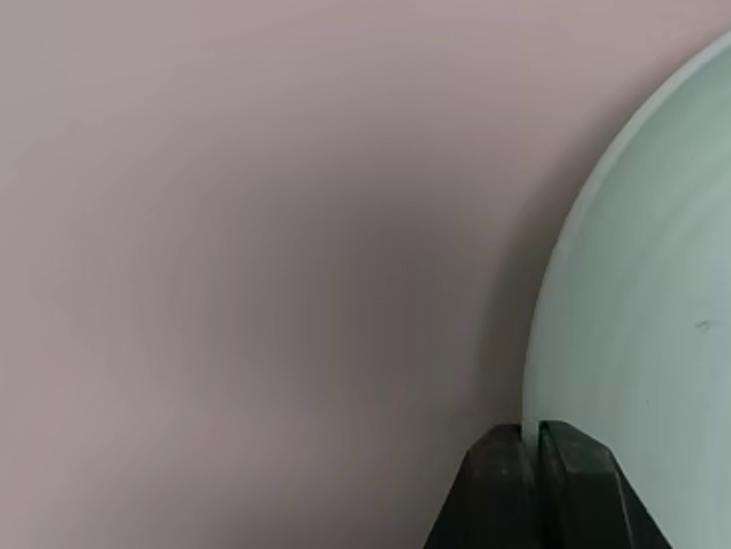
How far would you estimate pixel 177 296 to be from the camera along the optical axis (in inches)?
5.95

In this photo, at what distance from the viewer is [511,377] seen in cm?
14.2

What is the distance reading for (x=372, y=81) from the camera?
0.522 feet

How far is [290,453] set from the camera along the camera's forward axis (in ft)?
0.467

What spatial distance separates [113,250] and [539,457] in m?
0.090

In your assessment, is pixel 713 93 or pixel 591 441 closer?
pixel 591 441

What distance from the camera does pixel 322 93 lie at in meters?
0.159

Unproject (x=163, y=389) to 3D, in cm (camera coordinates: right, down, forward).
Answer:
(-3.6, 2.1, 14.7)

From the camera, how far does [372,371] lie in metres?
0.145

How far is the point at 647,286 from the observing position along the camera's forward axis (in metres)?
0.128

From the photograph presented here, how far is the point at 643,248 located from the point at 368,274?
50 mm

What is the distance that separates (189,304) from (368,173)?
0.137 feet

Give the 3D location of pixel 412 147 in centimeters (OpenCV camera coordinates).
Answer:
(1.0, -2.4, 15.5)

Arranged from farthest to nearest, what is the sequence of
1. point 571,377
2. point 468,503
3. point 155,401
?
point 155,401, point 571,377, point 468,503

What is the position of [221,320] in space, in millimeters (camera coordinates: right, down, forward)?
(-26, 9, 149)

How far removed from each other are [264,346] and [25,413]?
0.045m

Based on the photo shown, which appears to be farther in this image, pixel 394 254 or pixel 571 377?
pixel 394 254

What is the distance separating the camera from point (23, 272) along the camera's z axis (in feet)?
0.506

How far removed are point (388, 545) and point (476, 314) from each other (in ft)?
0.148

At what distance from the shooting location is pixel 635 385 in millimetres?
125

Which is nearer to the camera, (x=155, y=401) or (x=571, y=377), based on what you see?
(x=571, y=377)

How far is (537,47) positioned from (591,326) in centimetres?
6.3

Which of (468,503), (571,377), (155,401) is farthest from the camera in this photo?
(155,401)
